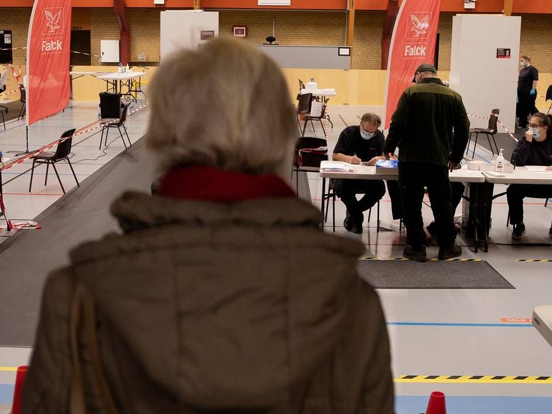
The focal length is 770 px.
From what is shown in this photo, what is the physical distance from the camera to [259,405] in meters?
1.04

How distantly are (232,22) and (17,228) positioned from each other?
1400 cm

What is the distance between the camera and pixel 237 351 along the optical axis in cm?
102

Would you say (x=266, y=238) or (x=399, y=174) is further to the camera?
(x=399, y=174)

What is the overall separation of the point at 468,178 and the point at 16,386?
4.84 metres

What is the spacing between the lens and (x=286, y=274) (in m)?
1.04

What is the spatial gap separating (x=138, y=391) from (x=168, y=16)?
1502cm

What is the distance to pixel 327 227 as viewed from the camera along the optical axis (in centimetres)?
772

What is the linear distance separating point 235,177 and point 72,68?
1987 cm

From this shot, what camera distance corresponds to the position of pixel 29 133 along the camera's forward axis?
43.8 ft

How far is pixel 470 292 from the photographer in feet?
19.4

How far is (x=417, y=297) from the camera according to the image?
19.0 ft

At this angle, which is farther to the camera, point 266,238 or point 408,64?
point 408,64

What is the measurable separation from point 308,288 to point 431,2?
9.36 m

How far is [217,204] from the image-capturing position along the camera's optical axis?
1066 millimetres

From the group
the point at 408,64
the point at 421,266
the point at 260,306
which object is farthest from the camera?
the point at 408,64

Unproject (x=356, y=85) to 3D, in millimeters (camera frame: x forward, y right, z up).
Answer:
(19321, 1968, 3008)

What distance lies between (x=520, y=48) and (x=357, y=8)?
468 cm

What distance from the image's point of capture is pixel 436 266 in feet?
21.6

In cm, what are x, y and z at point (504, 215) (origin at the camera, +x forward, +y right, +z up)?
(849, 243, -9)

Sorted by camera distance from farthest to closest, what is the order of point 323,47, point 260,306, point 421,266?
point 323,47, point 421,266, point 260,306

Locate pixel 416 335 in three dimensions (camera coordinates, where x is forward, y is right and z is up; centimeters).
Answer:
(504, 89, -82)

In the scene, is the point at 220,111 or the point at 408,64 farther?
the point at 408,64
